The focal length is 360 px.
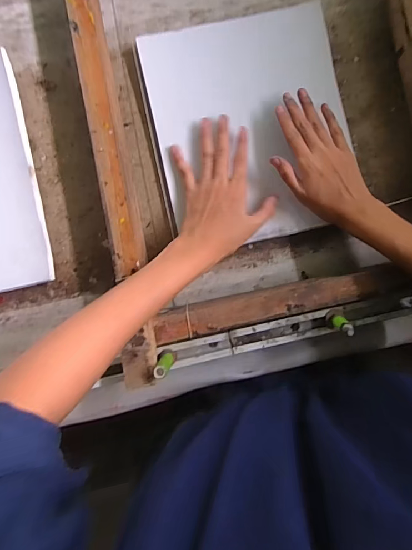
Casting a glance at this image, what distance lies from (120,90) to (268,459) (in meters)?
0.410

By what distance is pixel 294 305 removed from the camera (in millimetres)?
388

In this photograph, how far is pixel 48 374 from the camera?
307mm

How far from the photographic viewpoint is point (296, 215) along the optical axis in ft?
1.338

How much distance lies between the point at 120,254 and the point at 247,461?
0.794ft

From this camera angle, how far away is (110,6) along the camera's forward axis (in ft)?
1.353

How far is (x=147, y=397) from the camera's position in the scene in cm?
47.2

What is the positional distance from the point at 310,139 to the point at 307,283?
15.9 cm

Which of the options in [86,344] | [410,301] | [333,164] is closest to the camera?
[86,344]

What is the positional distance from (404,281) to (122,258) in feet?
1.003

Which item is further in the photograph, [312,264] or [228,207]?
[312,264]

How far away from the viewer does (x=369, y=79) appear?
39.1 cm

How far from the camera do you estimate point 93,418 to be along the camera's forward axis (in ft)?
1.512

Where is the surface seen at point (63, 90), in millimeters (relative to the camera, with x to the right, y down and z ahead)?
(-172, -227, 432)

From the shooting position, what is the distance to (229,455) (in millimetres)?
240

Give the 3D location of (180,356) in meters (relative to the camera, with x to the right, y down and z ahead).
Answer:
(-0.024, 0.085, 0.435)

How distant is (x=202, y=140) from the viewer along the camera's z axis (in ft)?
1.315

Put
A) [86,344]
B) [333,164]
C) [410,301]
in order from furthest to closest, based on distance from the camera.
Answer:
[410,301] > [333,164] > [86,344]

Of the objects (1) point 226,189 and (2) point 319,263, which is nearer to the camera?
(1) point 226,189

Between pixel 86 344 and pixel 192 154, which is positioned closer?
pixel 86 344

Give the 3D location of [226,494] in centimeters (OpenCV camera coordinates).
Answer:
(1.4, 11.1, 21.2)

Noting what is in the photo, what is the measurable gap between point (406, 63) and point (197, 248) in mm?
328

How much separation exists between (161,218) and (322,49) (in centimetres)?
28.3
